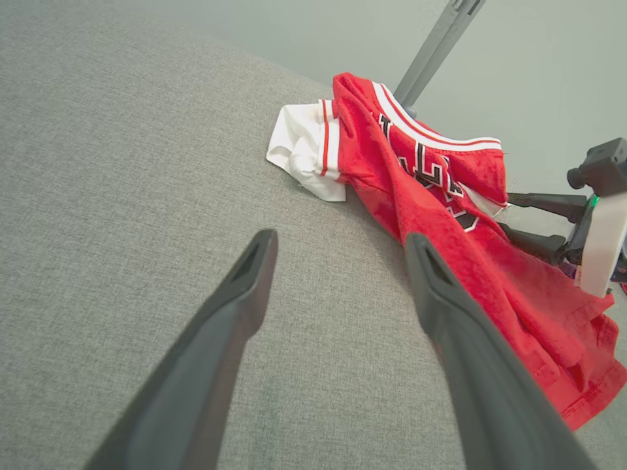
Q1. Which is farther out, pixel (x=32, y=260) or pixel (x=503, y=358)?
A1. pixel (x=32, y=260)

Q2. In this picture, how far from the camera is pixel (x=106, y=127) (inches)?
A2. 9.5

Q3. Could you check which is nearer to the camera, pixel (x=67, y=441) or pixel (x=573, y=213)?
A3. pixel (x=67, y=441)

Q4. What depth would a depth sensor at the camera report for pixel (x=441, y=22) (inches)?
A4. 23.1

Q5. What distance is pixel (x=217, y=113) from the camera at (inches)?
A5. 11.3

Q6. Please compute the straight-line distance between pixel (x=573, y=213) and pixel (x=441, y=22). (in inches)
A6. 20.0

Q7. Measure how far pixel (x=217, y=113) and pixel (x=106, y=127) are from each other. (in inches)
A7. 3.5

